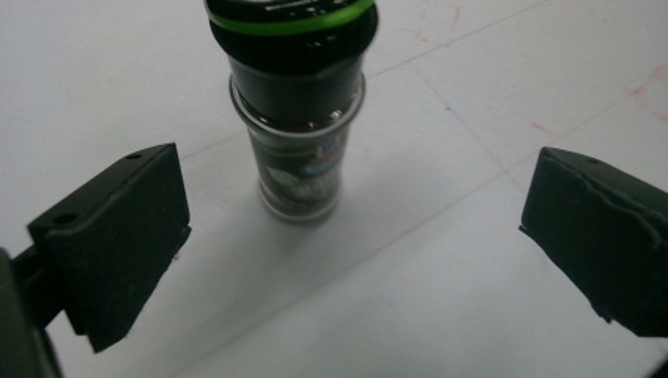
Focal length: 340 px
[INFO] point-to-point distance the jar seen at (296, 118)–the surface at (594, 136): 7.8 in
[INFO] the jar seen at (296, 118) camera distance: 3.9 in
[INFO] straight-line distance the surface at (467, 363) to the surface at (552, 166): 4.2 in
